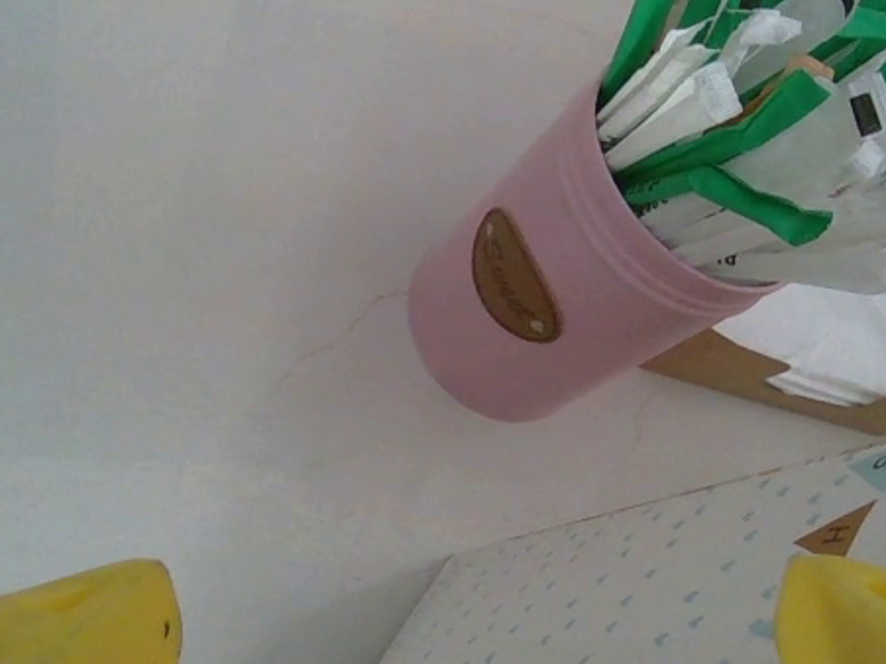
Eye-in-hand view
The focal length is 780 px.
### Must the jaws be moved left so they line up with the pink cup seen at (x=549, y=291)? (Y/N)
N

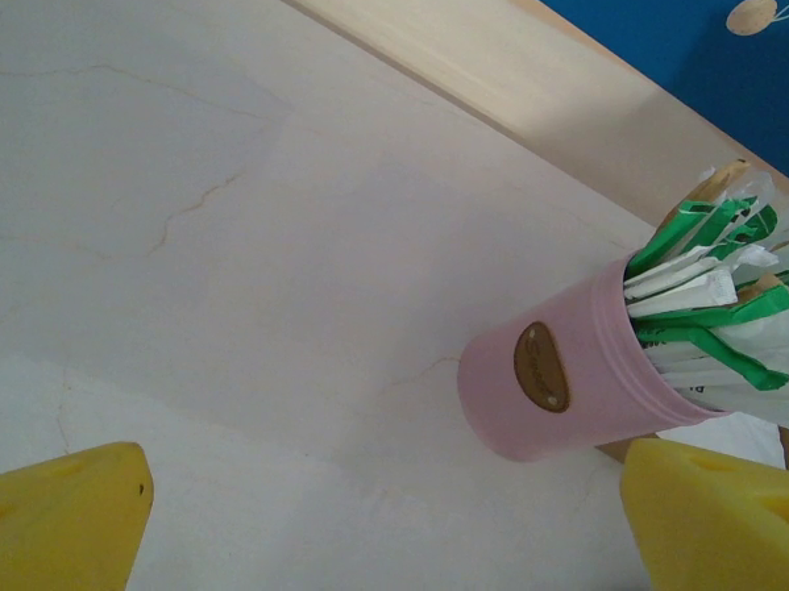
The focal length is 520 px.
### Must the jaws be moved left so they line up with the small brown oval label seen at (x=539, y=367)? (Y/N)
N

